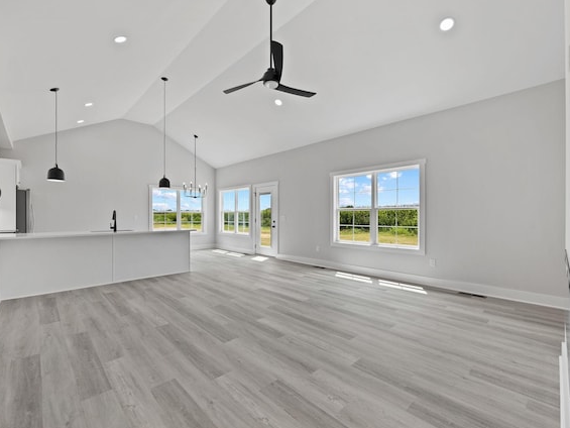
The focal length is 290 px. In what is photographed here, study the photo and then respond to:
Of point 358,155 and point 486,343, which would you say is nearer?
point 486,343

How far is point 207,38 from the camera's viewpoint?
4.04 m

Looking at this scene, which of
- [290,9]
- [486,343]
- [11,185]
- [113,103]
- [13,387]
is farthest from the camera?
[113,103]

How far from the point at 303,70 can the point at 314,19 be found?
941 millimetres

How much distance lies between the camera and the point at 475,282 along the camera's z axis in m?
4.53

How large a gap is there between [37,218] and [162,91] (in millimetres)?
4390

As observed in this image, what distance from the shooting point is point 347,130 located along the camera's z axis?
6086 millimetres

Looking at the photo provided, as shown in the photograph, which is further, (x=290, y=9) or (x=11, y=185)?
(x=11, y=185)

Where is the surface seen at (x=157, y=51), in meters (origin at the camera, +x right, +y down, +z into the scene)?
(-1.74, -2.22, 3.99)

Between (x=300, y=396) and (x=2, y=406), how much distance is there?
188cm

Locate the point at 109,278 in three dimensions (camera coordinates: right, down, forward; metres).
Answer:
(-3.05, 1.11, 5.04)

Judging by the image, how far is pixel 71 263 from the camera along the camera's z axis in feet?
15.3

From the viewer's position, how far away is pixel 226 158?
9.32m

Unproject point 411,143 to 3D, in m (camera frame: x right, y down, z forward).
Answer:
(2.21, -1.23, 5.23)

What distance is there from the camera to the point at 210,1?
10.4 ft

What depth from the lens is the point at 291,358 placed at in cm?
246

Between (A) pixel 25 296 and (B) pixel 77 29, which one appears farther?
(A) pixel 25 296

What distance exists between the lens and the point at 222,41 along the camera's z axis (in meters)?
4.16

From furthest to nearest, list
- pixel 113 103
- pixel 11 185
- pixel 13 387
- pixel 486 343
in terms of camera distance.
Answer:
pixel 113 103 → pixel 11 185 → pixel 486 343 → pixel 13 387

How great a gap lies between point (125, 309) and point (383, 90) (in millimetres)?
4875

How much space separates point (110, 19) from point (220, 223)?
7689mm

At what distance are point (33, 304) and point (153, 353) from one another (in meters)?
2.63

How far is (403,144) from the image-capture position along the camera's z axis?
5.34 m
